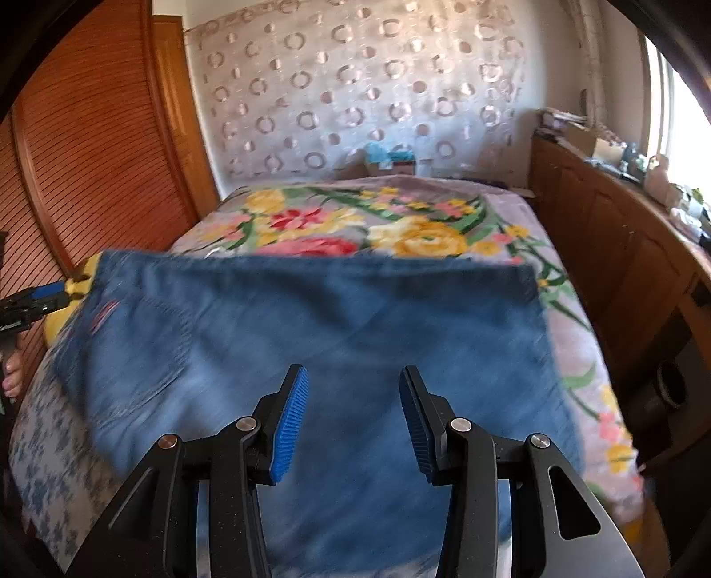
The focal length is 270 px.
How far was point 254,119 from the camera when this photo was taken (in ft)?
5.124

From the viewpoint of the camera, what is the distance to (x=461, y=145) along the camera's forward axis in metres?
1.485

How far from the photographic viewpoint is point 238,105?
148.1 centimetres

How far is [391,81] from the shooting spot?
1.307m

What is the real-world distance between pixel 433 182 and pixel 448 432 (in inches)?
46.17

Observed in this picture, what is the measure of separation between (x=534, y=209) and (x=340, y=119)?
4.704 ft

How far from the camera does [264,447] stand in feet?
0.236

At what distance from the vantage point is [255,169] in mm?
1848

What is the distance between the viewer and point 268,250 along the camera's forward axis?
762 millimetres

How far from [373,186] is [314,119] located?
959 mm

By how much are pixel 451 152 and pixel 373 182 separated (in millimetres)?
863

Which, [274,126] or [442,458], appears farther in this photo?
[274,126]

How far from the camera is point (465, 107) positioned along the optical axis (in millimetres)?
1306

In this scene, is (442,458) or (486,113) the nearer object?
(442,458)

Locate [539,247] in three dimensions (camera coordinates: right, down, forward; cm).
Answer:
(56.0, -16.9, 67.8)

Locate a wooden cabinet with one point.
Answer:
(622, 266)

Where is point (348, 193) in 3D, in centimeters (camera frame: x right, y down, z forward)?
(-2.0, -44.2, 103.8)

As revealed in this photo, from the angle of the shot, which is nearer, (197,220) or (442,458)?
(442,458)
